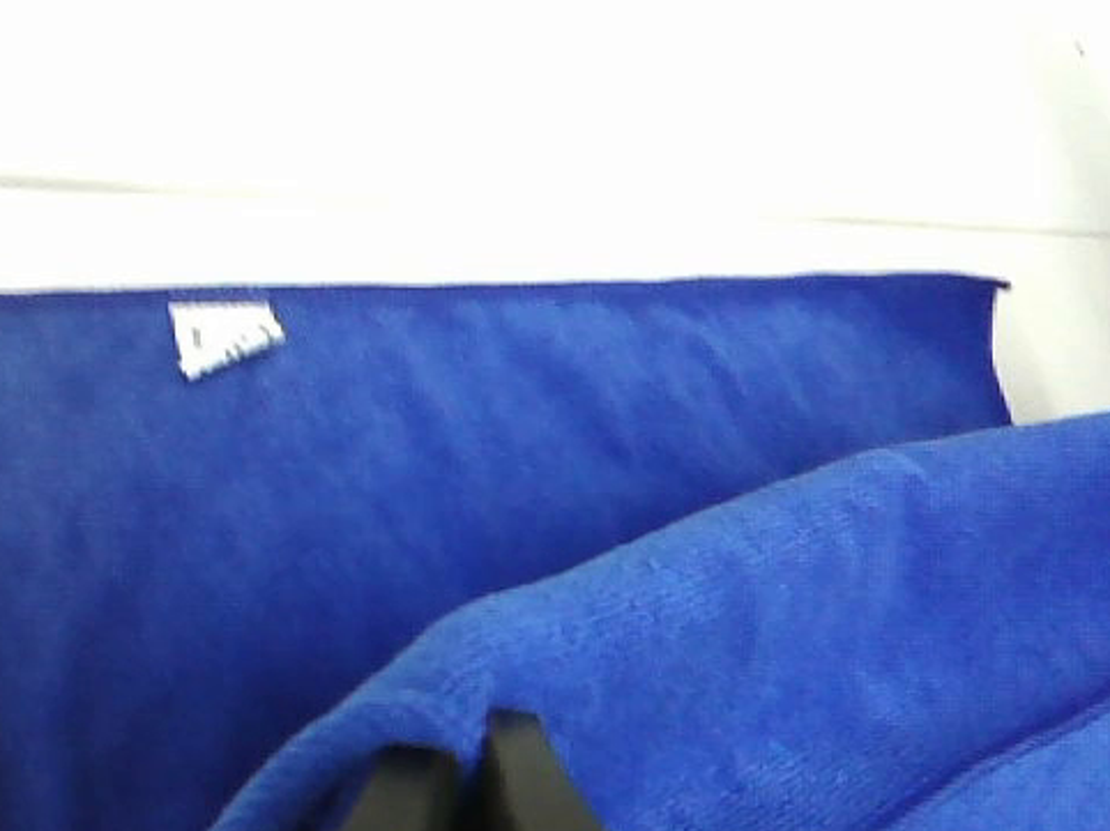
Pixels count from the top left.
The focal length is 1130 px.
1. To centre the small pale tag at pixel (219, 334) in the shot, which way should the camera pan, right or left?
Left.
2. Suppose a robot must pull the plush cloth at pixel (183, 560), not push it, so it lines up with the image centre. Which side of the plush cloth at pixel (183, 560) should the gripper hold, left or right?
Right.
